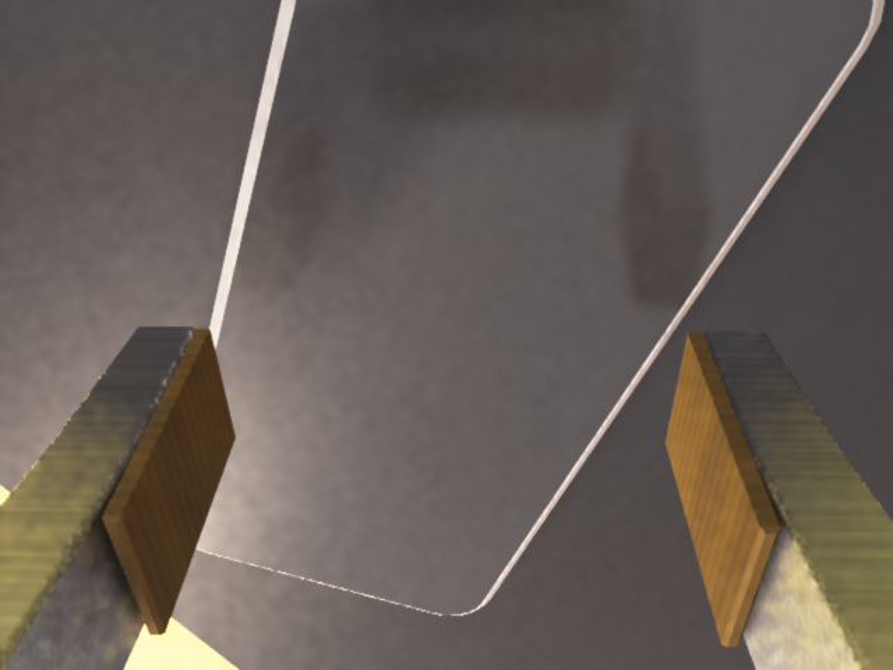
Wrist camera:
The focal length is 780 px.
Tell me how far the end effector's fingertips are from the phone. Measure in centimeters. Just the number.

2.1

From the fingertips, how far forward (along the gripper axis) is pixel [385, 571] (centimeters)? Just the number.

2.0

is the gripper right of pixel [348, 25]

Yes

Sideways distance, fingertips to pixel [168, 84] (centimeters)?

left: 4.2

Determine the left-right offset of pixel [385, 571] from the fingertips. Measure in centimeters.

left: 1.4

